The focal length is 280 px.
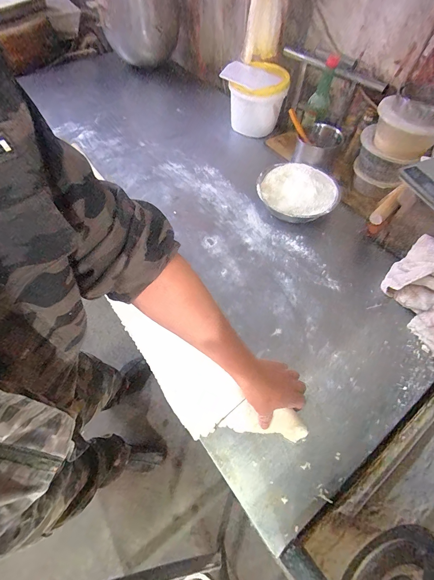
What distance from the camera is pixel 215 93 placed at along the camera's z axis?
1.171 meters

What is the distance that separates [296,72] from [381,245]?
592mm

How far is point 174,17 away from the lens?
3.730 feet

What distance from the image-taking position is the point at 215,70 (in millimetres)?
1143

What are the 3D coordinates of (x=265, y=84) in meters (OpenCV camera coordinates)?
(0.161, -0.673, 0.927)

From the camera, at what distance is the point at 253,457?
0.493m

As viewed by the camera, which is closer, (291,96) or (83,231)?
(83,231)

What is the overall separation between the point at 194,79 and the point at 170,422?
1.593 m

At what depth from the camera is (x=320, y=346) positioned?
0.608 m

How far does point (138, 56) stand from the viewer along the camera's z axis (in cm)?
118.6

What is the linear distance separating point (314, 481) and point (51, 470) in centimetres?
41.8

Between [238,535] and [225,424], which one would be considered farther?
[238,535]

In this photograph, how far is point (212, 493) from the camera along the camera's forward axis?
1235 millimetres

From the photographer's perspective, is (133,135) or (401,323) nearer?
(401,323)

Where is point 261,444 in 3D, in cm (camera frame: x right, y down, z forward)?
(7.9, 27.4, 50.2)

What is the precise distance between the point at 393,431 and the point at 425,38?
896mm

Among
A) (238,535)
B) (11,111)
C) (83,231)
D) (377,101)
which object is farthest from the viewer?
(238,535)

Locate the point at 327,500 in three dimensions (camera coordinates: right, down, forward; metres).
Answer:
(0.181, 0.345, 0.462)

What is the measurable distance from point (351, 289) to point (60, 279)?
0.642 meters

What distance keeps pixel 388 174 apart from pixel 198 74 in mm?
942

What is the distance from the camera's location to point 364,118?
0.859 metres

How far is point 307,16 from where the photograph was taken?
0.768 m

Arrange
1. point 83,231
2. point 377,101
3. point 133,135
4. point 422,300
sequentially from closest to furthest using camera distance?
point 83,231 → point 422,300 → point 377,101 → point 133,135
